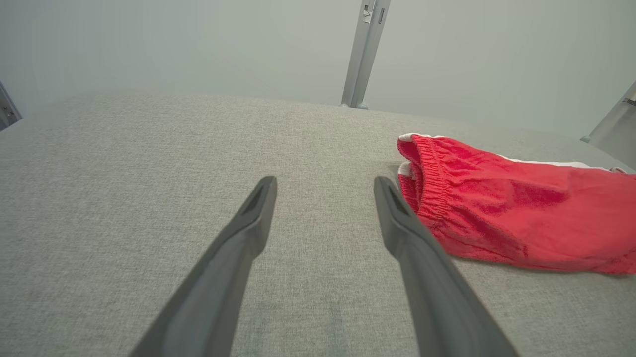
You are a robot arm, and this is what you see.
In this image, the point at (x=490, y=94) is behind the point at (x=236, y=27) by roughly 0.173 meters.
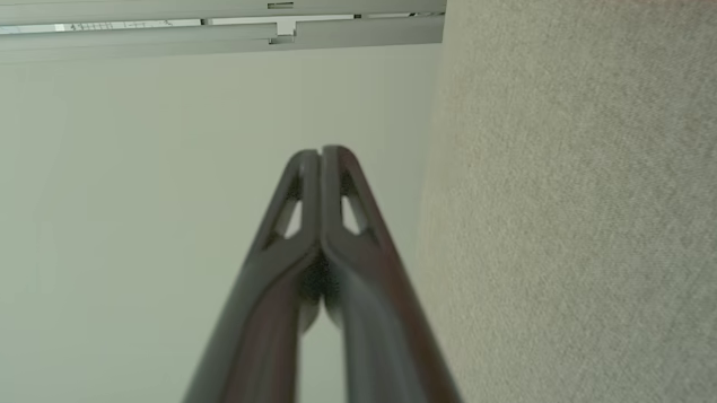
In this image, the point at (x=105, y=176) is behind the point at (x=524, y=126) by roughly 0.526 meters.
